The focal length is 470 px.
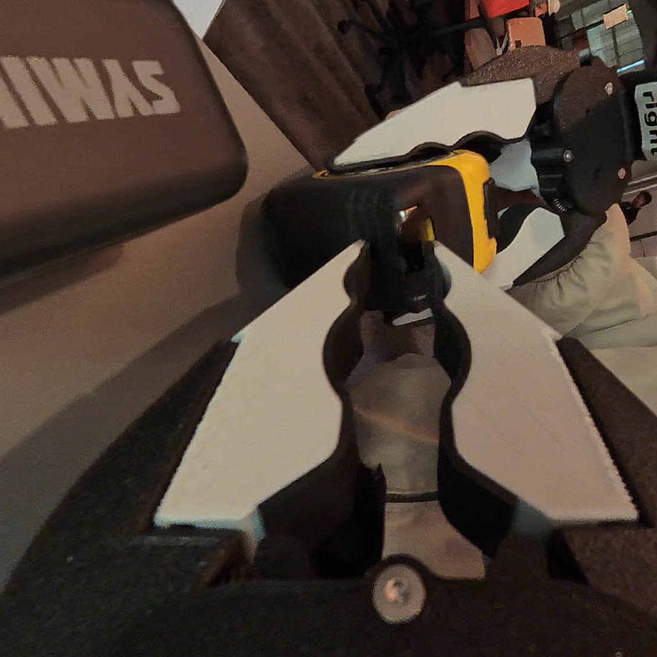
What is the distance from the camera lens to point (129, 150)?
0.09 m

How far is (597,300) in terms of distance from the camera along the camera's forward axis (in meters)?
0.32

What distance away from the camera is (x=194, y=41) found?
0.11 m

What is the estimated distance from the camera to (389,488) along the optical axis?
30.7 centimetres

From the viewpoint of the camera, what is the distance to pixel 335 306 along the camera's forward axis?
0.343 feet

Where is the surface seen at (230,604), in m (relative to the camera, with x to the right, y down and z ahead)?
(-0.010, 0.029, 0.056)

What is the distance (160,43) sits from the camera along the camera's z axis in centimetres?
9.8

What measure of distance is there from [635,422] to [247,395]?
65 mm

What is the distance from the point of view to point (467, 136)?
186mm

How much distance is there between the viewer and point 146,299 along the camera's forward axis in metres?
0.16

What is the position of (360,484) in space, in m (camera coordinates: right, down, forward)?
(0.016, 0.065, 0.208)

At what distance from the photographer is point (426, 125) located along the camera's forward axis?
0.18 m

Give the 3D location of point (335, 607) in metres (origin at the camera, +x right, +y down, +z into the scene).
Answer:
(0.002, 0.029, 0.054)

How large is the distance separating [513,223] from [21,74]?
7.59 inches
